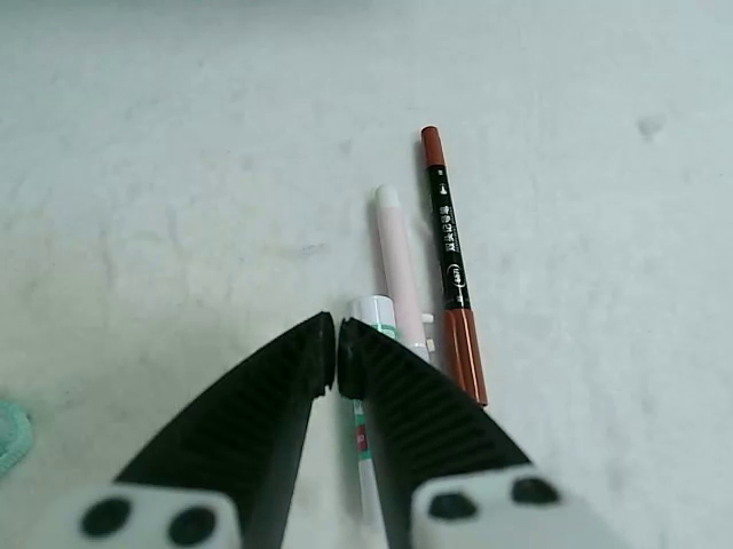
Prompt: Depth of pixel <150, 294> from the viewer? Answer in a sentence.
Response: The camera is 27.7cm from pixel <150, 294>.

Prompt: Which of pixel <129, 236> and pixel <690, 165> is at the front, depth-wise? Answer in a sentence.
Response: Pixel <129, 236> sits closer.

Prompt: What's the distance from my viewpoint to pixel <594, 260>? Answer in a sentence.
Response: Its depth is about 30.9cm.

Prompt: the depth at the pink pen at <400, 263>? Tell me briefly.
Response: 28.8cm or so.

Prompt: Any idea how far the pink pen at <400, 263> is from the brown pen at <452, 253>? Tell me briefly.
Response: Just about 3.0cm.

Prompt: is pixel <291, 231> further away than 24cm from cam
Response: yes

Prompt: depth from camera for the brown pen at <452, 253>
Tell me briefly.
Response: About 28.5cm.

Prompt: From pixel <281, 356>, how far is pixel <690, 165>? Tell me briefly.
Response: ~34.6cm

